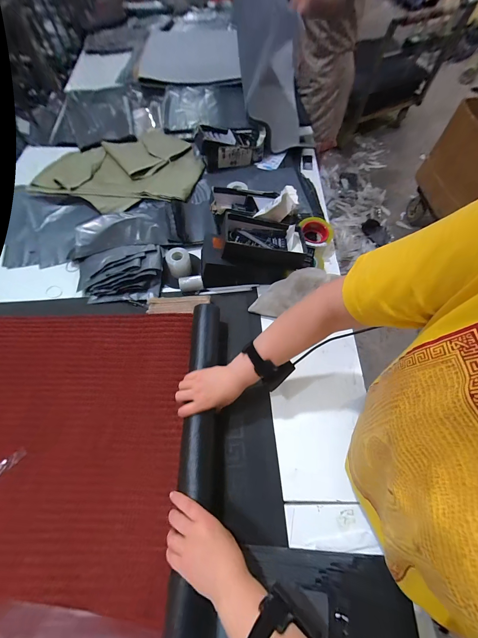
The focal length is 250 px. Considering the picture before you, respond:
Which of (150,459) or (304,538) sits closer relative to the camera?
(304,538)

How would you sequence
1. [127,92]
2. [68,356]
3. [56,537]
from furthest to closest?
1. [127,92]
2. [68,356]
3. [56,537]

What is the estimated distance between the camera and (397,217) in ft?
6.100

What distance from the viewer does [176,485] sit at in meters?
0.502

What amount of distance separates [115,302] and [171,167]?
1.983 feet

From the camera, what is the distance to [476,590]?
174 mm

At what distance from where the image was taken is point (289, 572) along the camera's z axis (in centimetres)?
43.5

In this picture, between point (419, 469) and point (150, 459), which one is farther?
point (150, 459)

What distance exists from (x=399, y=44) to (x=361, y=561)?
213.2 centimetres

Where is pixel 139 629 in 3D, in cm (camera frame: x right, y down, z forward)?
(-15.8, 48.9, 39.3)

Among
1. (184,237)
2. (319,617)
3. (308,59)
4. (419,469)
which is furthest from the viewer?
(308,59)

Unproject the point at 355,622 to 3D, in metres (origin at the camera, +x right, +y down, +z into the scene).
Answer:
(0.192, 0.501, 0.411)

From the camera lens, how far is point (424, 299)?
9.90 inches

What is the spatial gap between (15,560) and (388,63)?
7.884 feet

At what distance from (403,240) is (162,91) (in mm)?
1830

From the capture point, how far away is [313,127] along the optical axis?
1.253m

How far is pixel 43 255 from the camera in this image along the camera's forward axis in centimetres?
80.1

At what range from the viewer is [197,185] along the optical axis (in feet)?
3.044

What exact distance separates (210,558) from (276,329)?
34.7 cm

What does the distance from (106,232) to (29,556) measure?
2.596ft

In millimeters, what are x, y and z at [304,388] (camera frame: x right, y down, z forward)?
(155, 164, 588)

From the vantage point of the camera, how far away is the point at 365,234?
1.879 meters
